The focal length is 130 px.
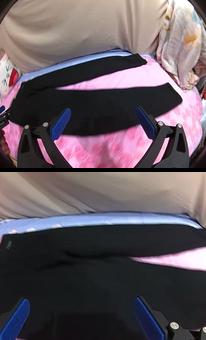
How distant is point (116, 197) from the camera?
39.9cm

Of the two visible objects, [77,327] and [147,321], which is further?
[77,327]

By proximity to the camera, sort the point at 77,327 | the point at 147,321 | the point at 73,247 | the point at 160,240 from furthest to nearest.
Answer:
the point at 160,240
the point at 73,247
the point at 77,327
the point at 147,321

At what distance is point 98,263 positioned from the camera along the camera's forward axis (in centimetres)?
29.0

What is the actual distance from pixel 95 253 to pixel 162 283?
0.170 m

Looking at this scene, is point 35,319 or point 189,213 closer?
point 35,319

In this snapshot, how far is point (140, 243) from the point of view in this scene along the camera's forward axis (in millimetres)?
350

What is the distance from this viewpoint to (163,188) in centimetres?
35.7

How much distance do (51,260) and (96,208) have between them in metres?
0.278

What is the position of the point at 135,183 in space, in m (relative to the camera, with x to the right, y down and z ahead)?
(0.107, -0.218, 0.349)

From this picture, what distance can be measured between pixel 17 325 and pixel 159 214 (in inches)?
22.34

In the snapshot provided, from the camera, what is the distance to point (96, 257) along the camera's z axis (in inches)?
12.20

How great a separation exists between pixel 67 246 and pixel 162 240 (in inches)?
10.91

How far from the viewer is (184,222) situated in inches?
18.85

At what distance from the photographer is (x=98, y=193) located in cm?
39.0

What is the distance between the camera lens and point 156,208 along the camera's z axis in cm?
45.1

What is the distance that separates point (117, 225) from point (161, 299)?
0.876 feet

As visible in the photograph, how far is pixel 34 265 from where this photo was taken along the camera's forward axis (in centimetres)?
26.6

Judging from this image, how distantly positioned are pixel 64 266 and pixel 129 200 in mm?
304

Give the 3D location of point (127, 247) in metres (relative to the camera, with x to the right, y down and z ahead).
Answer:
(0.065, -0.021, 0.336)

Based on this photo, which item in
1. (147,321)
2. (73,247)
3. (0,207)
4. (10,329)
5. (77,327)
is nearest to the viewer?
(10,329)

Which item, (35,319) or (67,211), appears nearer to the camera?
(35,319)

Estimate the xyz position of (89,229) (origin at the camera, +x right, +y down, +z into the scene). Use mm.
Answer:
(-39, -77, 386)
